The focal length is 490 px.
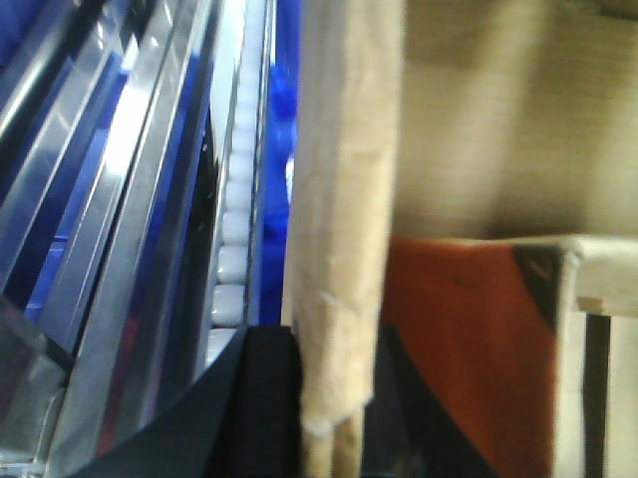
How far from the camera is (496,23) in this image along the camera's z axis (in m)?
0.27

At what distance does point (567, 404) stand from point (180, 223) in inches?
10.90

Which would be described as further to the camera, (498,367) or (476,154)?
(476,154)

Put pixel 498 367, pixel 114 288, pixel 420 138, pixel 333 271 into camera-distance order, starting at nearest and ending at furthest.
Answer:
pixel 333 271 → pixel 498 367 → pixel 420 138 → pixel 114 288

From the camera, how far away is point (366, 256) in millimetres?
77

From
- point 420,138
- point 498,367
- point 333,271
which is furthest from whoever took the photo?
point 420,138

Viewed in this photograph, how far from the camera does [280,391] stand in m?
0.08

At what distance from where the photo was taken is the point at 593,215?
0.926 ft

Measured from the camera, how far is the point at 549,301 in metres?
0.11

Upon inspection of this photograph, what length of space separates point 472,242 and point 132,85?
16.12 inches

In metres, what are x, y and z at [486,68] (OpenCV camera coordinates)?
(0.099, -0.083, 0.274)

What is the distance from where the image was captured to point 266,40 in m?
0.58

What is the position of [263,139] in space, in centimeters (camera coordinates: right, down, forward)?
(-4.3, -7.6, 48.2)

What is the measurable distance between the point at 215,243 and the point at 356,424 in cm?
31.9

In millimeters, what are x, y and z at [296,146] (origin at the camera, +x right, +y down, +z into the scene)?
(-3, -18, 123)

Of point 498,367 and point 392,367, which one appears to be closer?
point 392,367

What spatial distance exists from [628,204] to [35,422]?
1.172 ft

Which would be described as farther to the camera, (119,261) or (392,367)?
(119,261)

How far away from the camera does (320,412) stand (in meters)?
0.08

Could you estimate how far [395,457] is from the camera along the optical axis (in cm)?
6.7

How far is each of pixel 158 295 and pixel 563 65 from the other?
29.5 cm

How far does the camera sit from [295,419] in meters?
0.08

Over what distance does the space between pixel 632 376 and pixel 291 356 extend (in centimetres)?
22.5
